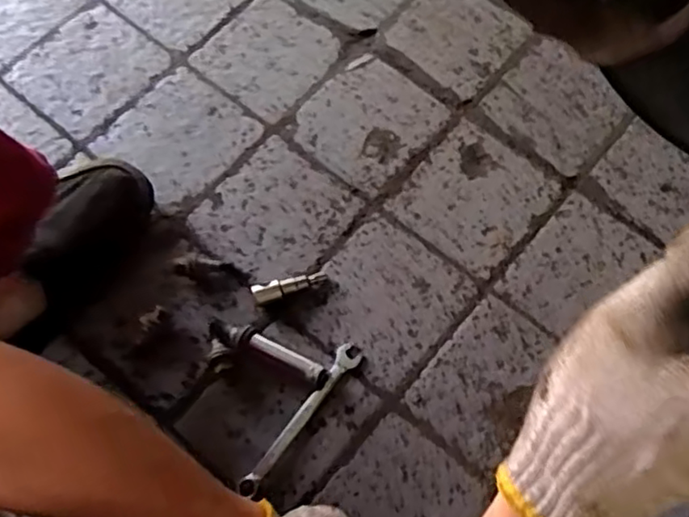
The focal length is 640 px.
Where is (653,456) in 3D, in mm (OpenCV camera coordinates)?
(100, 64, 188)

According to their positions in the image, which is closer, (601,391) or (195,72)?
(601,391)

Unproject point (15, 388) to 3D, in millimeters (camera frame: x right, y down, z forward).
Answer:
(-177, 74, 394)

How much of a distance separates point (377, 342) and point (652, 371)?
0.473 metres

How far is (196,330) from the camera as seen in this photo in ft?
2.302

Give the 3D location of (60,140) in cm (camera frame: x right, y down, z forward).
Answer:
(-31.6, -13.3, 82.8)

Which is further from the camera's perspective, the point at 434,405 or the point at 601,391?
the point at 434,405

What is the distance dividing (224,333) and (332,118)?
0.278 meters

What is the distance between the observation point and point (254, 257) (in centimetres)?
72.0

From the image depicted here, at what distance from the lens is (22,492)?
15.96 inches

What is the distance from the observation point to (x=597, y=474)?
0.202m

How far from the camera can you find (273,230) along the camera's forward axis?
727mm

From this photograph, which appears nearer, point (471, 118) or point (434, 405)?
point (434, 405)

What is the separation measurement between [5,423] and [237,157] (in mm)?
442

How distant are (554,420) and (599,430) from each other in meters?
0.019

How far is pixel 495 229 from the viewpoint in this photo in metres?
0.679

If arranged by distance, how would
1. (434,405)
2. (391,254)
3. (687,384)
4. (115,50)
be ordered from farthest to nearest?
(115,50) > (391,254) > (434,405) > (687,384)

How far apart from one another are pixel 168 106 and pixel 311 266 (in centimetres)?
27.2

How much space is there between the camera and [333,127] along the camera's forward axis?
765 millimetres

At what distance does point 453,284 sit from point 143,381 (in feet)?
1.067

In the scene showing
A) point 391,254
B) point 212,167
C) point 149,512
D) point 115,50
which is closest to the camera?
point 149,512

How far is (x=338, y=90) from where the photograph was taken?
0.780 m

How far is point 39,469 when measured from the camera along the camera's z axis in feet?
1.318
